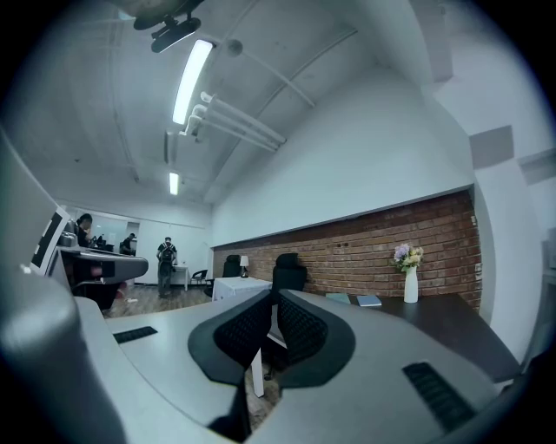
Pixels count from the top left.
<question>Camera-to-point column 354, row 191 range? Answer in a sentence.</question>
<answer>Point column 354, row 191 sits 96 cm from the camera.</answer>
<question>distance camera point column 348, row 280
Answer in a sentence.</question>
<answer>In this image, the depth of point column 348, row 280 is roughly 102 cm.</answer>
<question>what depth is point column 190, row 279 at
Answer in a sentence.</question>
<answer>The distance from the camera to point column 190, row 279 is 358 cm.</answer>
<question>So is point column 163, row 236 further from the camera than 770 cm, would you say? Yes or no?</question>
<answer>no</answer>
